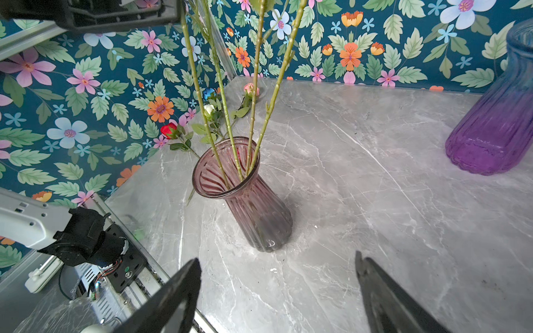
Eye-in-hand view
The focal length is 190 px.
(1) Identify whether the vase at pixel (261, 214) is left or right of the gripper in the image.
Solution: Left
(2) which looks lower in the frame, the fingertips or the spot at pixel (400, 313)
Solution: The spot at pixel (400, 313)
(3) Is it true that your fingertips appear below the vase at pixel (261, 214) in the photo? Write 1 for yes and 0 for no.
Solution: 1
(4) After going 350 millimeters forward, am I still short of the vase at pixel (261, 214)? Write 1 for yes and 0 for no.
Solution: 0
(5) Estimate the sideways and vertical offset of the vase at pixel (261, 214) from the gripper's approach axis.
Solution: Left by 23 millimeters / down by 117 millimeters
